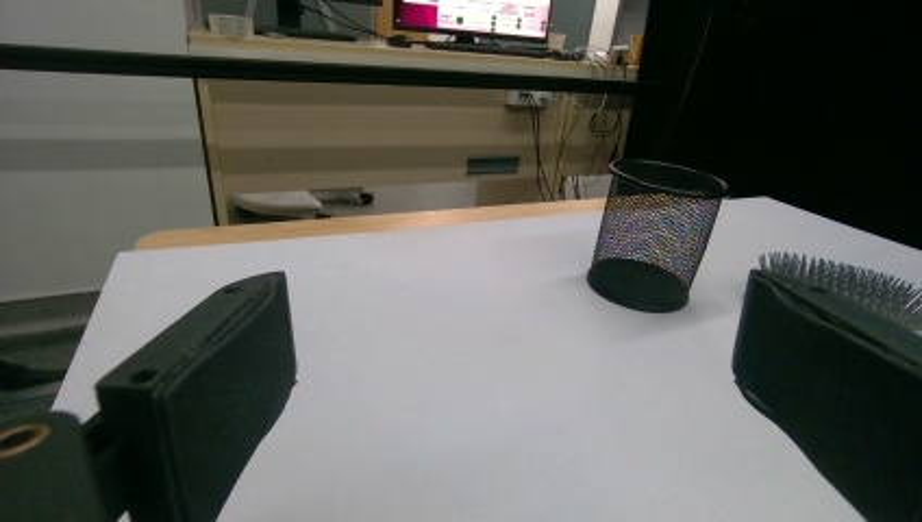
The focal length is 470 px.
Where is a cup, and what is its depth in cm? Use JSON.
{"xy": [664, 201], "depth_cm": 32.7}
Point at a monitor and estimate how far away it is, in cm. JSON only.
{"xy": [486, 22], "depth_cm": 178.0}
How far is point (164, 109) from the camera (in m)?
1.190
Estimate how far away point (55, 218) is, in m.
1.191
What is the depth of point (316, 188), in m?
1.490
